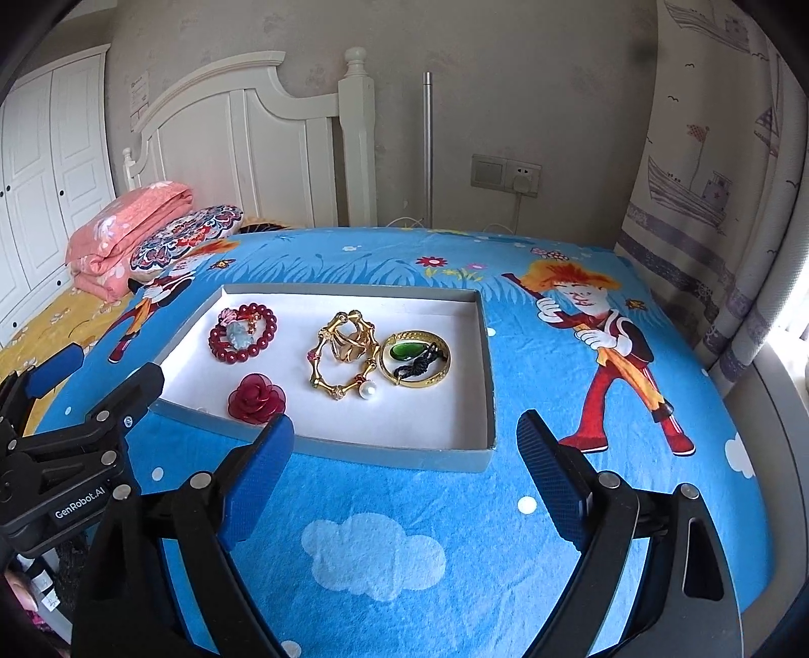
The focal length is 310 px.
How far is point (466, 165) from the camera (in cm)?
70.8
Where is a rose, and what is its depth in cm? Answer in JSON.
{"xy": [257, 398], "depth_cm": 20.4}
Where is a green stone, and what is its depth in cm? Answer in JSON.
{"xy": [403, 350], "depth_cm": 26.5}
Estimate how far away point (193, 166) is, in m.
0.893
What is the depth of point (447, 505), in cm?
16.9
